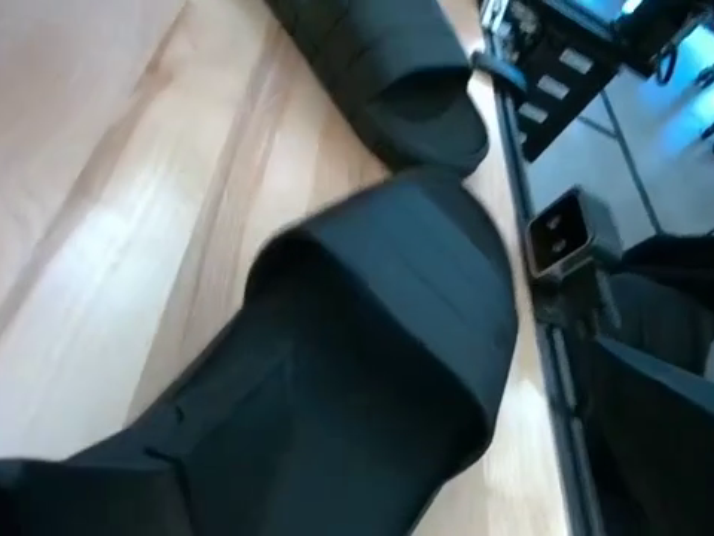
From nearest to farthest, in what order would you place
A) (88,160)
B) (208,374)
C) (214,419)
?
(214,419)
(208,374)
(88,160)

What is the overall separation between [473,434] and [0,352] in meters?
0.162

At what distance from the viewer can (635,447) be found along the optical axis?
8.4 centimetres

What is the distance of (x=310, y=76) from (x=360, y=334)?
23.3cm

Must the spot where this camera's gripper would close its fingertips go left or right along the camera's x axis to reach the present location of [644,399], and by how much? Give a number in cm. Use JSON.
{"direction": "right", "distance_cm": 3.1}

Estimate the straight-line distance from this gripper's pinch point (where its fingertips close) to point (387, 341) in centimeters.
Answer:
5.7

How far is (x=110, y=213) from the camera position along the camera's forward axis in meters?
0.214

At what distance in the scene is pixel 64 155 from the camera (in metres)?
0.221

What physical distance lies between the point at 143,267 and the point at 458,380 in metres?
0.135

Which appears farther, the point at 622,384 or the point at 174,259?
the point at 174,259

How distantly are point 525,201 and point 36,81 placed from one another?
30.0cm

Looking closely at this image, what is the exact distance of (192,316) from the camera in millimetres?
202

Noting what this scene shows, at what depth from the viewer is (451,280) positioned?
0.619 feet

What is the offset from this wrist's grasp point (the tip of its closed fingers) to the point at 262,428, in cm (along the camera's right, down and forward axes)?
(-3.6, 0.8, -2.2)

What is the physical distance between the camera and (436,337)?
0.166 meters

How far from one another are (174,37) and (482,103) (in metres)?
0.244

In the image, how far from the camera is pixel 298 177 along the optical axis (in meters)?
0.275

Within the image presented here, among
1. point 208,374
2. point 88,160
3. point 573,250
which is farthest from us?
point 573,250

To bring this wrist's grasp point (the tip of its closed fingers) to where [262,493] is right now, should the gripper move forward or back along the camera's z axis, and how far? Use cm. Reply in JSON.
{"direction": "back", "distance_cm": 2.0}

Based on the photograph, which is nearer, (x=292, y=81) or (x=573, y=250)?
(x=573, y=250)

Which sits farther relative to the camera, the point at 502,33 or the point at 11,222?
the point at 502,33

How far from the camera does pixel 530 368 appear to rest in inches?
10.37

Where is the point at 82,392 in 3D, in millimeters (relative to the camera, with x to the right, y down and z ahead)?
(-93, 42, 170)

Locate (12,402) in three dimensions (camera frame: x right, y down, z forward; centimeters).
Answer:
(-10.9, 4.3, 16.1)

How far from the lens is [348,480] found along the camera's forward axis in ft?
0.520

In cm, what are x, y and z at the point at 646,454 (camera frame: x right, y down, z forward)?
(5.1, 3.3, 8.1)

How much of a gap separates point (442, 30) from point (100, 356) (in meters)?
0.281
